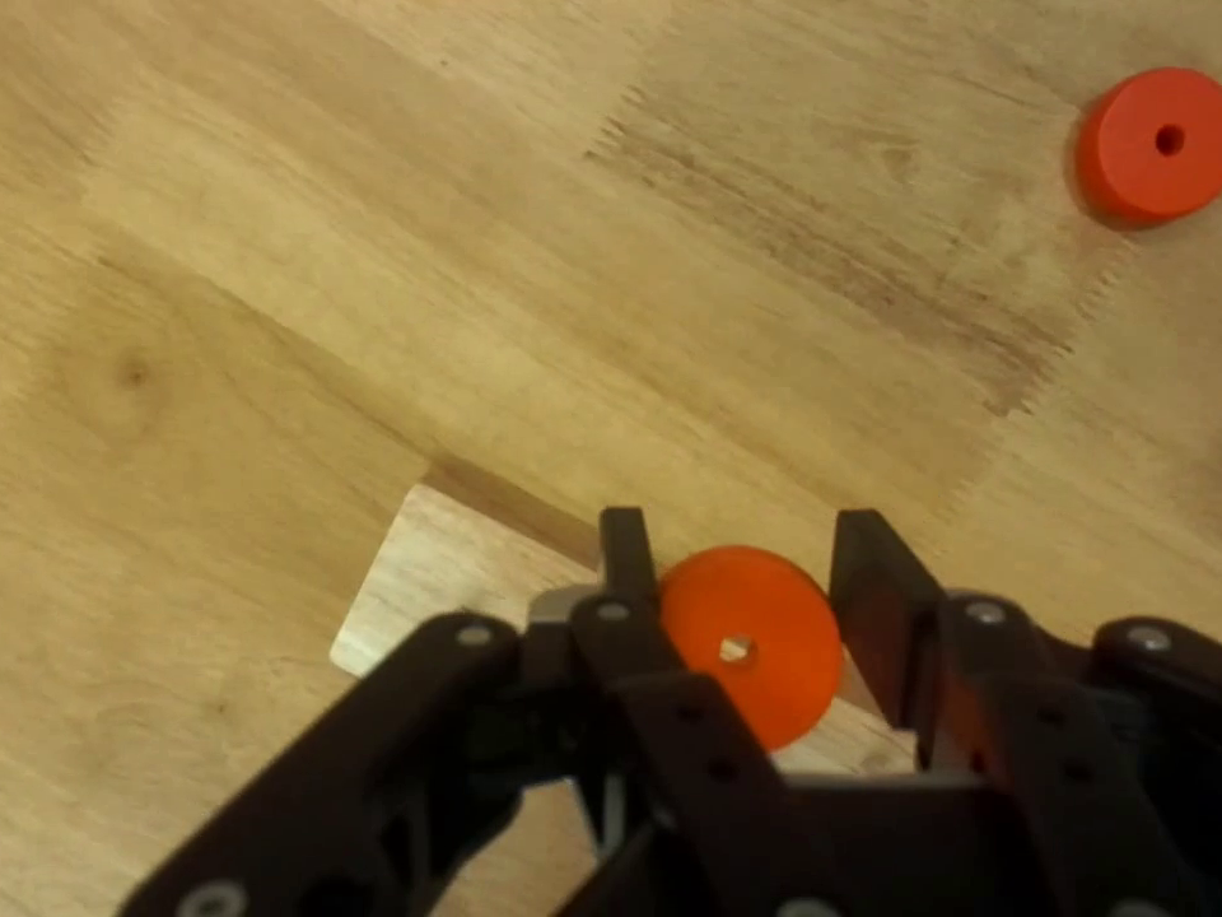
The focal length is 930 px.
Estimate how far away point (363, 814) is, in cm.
8.9
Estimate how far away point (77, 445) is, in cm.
25.3
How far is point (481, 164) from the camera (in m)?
0.244
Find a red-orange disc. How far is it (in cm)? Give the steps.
Location: (769, 653)
Endpoints: (690, 556), (829, 708)
Apparent span = √((829 − 690)² + (708 − 556)²) = 206 px
Real span ≈ 3.8 cm
Distance = focal length × real span ÷ apparent span = 930 × 3.8 ÷ 206 = 17.2 cm
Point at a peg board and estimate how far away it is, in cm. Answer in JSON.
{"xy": [439, 555], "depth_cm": 24.3}
